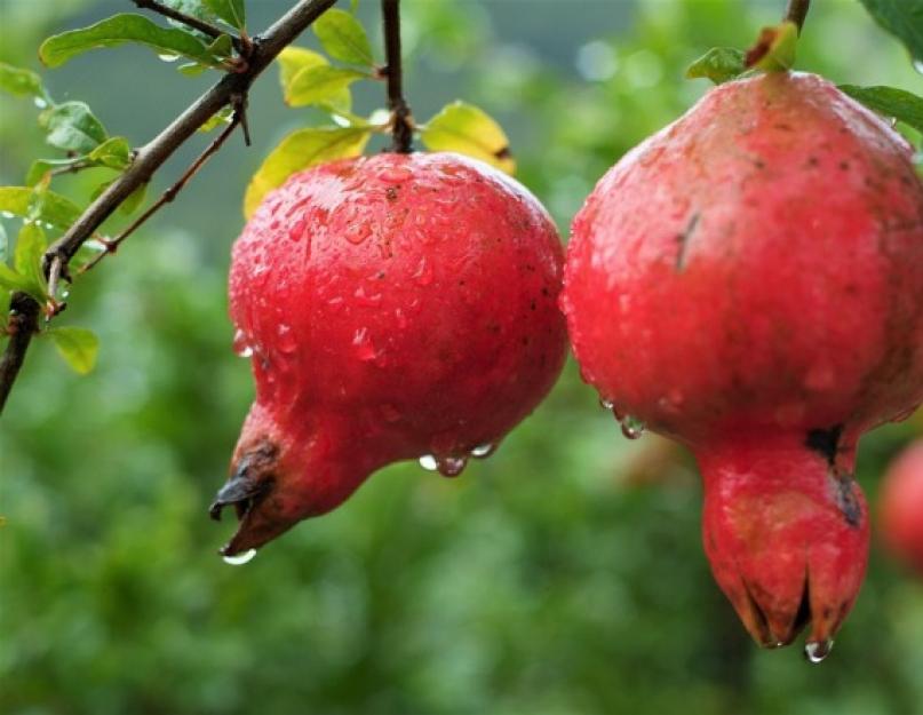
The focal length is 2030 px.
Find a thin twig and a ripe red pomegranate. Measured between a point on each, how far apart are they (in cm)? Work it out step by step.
Thin twig: pixel (165, 196), depth ~ 43.5 cm
Ripe red pomegranate: pixel (387, 328), depth ~ 40.1 cm
Gap across the image ~ 5.7 cm
Depth gap = 43.5 - 40.1 = 3.4 cm
Distance = sqrt(gap across the image**2 + depth gap**2) = sqrt(5.7**2 + 3.4**2) = 6.6 cm
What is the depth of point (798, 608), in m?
0.361
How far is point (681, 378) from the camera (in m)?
0.362
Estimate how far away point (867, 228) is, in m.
0.355
